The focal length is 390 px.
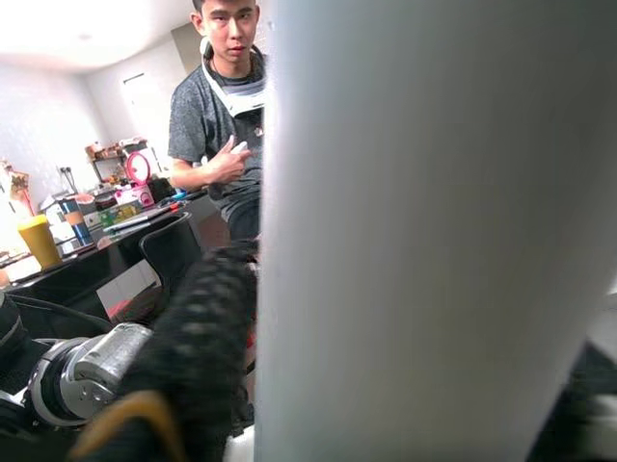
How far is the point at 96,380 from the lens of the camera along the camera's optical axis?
29.2 cm

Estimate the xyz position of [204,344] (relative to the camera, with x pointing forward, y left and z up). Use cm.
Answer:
(7.2, 2.0, -2.2)

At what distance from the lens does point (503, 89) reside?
45 millimetres

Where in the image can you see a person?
(217, 144)

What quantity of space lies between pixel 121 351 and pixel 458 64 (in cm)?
33.1

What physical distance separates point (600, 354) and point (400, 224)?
0.160 feet

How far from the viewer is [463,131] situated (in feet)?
0.152

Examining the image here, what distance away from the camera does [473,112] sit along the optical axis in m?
0.046

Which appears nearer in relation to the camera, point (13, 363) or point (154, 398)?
point (154, 398)

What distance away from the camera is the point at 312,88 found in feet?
0.175

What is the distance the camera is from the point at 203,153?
1176mm

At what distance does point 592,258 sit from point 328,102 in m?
0.042

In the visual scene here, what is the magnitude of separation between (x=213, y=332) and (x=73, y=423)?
32.4cm

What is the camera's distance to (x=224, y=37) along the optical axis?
102.2cm

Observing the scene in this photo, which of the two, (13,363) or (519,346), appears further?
(13,363)

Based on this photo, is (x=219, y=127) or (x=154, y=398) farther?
(x=219, y=127)

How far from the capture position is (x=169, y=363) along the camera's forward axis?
0.068 metres

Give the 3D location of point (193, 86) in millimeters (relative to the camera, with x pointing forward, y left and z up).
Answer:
(1129, 347, 416)
